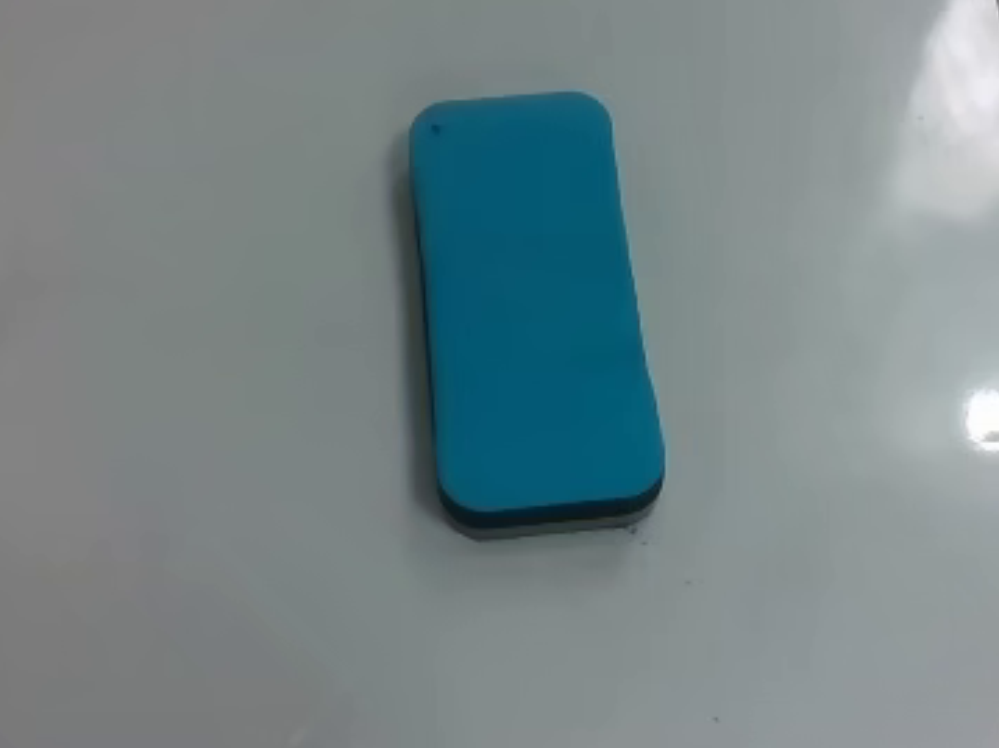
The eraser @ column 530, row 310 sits 0.311 m from the gripper's fingertips.
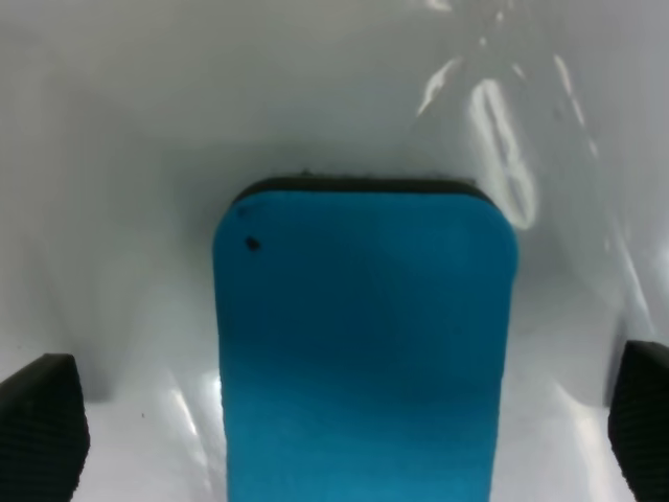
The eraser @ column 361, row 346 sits 0.020 m from the gripper's fingertips.
